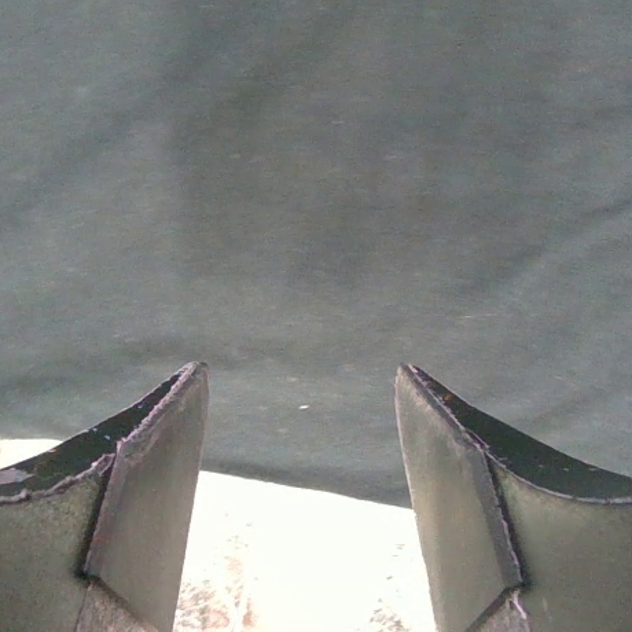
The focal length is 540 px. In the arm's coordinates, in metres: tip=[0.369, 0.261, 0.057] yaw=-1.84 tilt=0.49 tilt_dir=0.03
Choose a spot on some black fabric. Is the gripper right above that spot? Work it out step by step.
Black fabric: pixel (308, 182)
Where the gripper would land: (320, 314)
Gap right in the image ≈ -0.003 m
Gap up in the image ≈ 0.046 m
Image right, in the arm's axes = (cos(yaw), sin(yaw)) = (cos(-1.84), sin(-1.84)) = (-0.266, -0.964)
Image up, in the arm's axes = (-sin(yaw), cos(yaw)) = (0.964, -0.266)
Move = gap right * image right + gap up * image up = -0.003 * (-0.266, -0.964) + 0.046 * (0.964, -0.266) = (0.045, -0.009) m
Target = tip + move = (0.369, 0.261) + (0.045, -0.009) = (0.414, 0.252) m
Distance to move = sqrt(0.045^2 + (-0.009)^2) = 0.046 m
Lined up (within 0.02 m)? 0.046 >= 0.02, so no
